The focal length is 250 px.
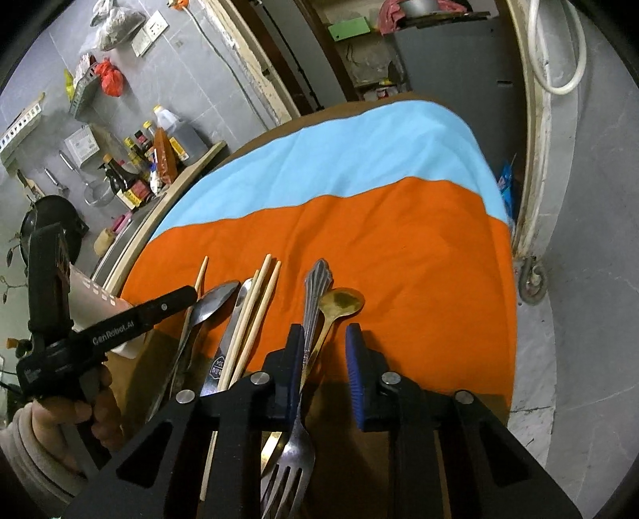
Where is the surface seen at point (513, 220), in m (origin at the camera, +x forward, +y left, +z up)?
(0.745, -0.769, 0.192)

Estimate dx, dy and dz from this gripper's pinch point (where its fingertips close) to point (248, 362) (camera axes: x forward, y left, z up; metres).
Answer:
(0.021, 0.050, -0.026)

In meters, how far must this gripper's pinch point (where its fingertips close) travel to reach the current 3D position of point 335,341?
0.01

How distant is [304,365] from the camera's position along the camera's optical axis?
0.13 m

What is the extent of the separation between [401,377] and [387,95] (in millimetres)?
1585

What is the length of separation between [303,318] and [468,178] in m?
0.18

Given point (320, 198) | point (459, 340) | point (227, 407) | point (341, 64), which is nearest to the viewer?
point (227, 407)

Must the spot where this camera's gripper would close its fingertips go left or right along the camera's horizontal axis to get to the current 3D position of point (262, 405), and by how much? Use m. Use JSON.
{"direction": "left", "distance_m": 0.020}

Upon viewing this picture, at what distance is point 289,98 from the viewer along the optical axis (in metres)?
0.58

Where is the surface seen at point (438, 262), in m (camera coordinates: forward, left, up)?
(0.137, -0.071, 0.004)

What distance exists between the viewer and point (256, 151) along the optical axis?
0.34m

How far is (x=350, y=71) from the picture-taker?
4.425 ft

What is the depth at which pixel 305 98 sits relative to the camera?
64.7 centimetres

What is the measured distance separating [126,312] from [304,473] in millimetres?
139

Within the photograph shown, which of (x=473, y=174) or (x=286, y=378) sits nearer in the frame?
(x=286, y=378)

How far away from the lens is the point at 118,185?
662 millimetres

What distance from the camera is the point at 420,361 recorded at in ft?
0.36

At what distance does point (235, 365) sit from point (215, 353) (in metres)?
0.03

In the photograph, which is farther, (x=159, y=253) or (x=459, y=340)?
(x=159, y=253)

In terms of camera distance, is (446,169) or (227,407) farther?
(446,169)

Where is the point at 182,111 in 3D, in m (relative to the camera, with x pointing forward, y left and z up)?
(0.594, 0.462, 0.521)

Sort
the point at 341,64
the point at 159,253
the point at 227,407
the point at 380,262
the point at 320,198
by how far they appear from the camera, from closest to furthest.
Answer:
the point at 227,407 < the point at 380,262 < the point at 320,198 < the point at 159,253 < the point at 341,64

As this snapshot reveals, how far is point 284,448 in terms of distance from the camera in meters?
0.10

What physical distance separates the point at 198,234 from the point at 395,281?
0.833 feet

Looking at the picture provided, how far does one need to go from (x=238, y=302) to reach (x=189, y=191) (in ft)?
1.12

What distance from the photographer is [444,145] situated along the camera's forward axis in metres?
0.19

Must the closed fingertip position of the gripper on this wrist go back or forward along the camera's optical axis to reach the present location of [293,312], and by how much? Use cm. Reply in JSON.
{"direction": "forward", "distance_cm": 3.4}
